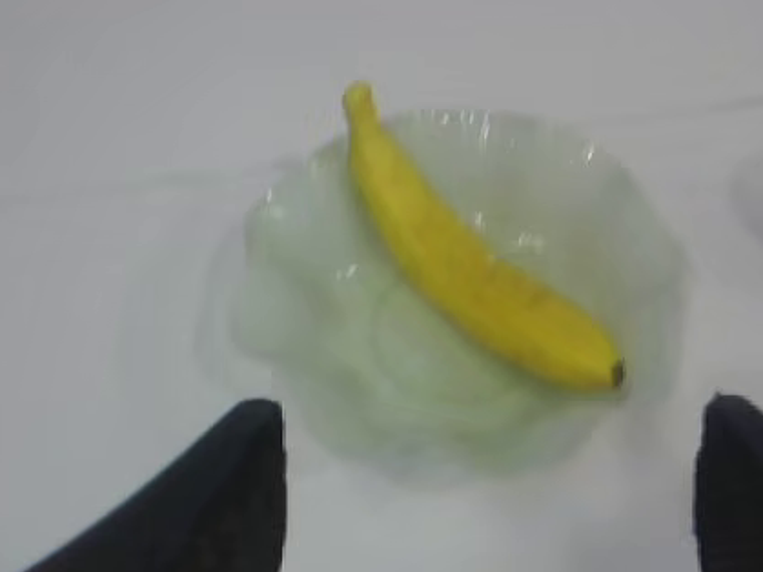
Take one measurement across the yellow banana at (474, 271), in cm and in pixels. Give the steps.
True size ≈ 18.0 cm
Opposite edges: (349, 142), (588, 388)
Size in the image = sqrt((588 - 349)^2 + (388 - 142)^2) = 343 px
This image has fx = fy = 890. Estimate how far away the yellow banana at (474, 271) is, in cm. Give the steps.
Depth = focal length * true size / size in the image = 890 * 18.0 / 343 = 46.7 cm
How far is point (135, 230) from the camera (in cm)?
52.3
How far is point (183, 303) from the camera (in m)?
0.488
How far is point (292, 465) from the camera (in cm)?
42.5
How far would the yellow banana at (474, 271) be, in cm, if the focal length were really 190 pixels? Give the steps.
Depth = focal length * true size / size in the image = 190 * 18.0 / 343 = 10.0 cm
